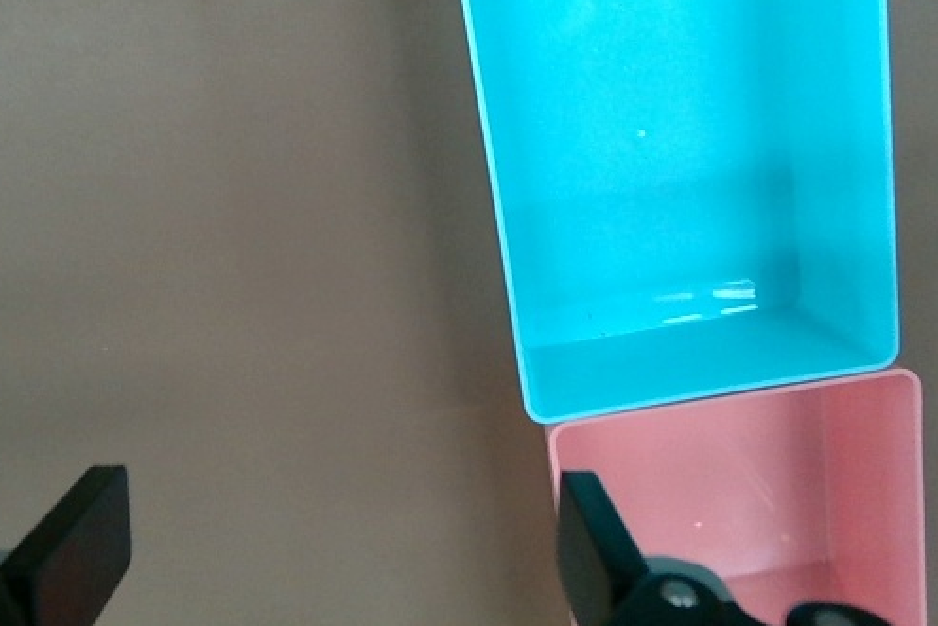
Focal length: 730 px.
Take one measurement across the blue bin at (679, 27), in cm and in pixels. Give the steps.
True size ≈ 25.2 cm
Opposite edges: (489, 161), (887, 100)
Size in pixels = √((887 − 489)² + (161 − 100)²) = 403 px
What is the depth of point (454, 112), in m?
0.532
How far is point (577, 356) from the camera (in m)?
0.548
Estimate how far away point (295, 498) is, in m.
0.596
